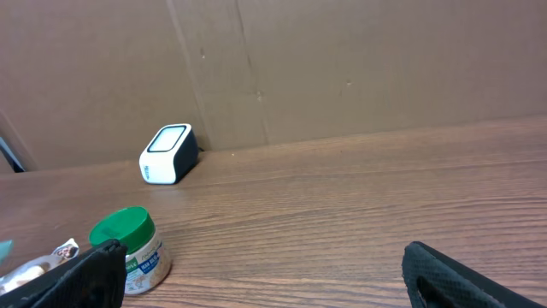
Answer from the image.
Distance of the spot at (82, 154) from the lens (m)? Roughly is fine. about 0.81 m
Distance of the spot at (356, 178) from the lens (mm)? about 458 mm
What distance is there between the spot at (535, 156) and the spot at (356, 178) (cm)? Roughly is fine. about 26 cm
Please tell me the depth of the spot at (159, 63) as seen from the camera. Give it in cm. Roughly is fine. about 63 cm
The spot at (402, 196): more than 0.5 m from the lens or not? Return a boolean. false
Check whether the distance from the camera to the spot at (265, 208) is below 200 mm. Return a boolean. false
